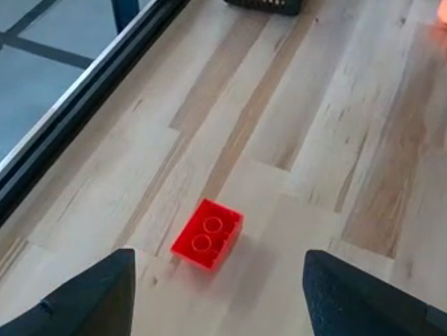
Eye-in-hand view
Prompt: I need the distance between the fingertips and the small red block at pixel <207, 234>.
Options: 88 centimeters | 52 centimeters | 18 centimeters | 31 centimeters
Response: 18 centimeters

